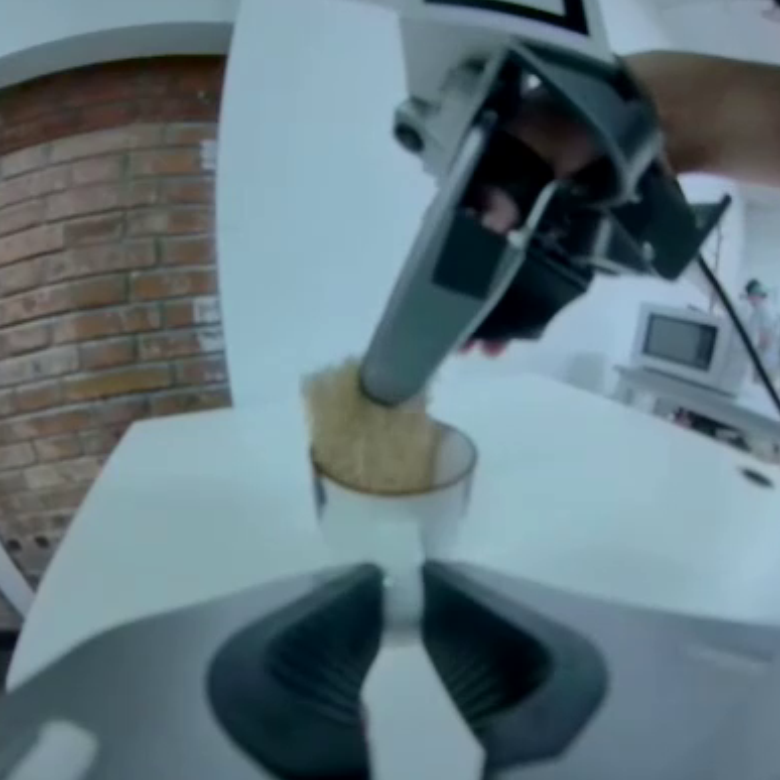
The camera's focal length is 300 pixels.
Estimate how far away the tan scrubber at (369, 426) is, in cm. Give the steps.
True size ~ 5.6 cm
Edges: (309, 426), (438, 426)
Size in pixels = 438 - 309 = 129 px
Depth = focal length * true size / size in pixels = 300 * 5.6 / 129 = 13.0 cm
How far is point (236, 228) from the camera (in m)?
0.345
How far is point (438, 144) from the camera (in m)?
0.102
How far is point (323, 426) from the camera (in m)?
0.126
